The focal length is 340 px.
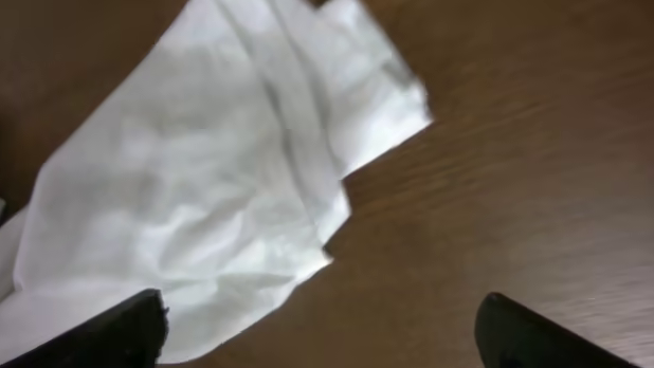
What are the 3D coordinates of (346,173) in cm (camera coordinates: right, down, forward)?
(1.0, -0.5, 18.7)

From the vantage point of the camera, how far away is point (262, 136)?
0.190 m

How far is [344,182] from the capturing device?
7.42 inches

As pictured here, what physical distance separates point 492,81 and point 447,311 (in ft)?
0.395

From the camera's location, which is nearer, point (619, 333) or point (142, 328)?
point (142, 328)

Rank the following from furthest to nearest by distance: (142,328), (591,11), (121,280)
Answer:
(121,280), (591,11), (142,328)

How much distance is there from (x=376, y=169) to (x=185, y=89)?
0.118 metres

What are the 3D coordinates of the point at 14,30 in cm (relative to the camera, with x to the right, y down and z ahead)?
(-21.3, -10.5, 22.8)

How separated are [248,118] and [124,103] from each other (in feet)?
0.265

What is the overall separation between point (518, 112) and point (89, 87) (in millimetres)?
255

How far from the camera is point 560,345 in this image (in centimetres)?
6.5

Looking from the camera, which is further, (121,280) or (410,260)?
(121,280)

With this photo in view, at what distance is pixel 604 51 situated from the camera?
0.509 feet

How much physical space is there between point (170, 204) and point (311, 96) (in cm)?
10.4

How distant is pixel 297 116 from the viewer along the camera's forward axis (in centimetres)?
18.6

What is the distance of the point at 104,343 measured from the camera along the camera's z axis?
2.68 inches

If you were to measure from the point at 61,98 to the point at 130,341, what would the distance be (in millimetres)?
221

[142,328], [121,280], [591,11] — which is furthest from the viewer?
[121,280]

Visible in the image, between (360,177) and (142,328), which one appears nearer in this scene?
(142,328)

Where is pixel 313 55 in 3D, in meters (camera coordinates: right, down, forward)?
(-0.007, -0.068, 0.181)

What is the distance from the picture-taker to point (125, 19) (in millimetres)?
208

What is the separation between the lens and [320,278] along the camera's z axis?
19.9 centimetres

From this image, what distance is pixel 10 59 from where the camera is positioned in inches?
9.12
